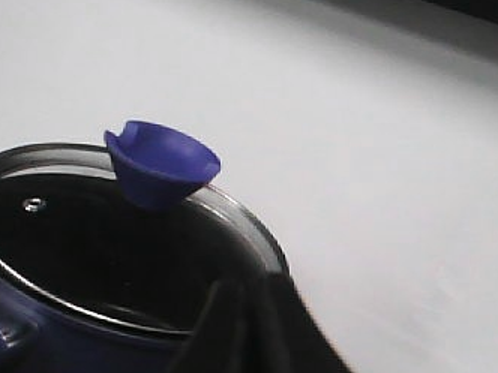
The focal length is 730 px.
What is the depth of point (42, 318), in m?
0.311
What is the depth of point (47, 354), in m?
0.313
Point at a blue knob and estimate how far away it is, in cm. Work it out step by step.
Location: (161, 165)
Edge pixels: (117, 175), (204, 146)
Span in the image = √((204 - 117)² + (175 - 146)²) = 92 px
Physical span ≈ 5.0 cm
Distance = focal length · physical span / span in the image = 730 · 5.0 / 92 = 39.7 cm
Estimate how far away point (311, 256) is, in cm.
62.6
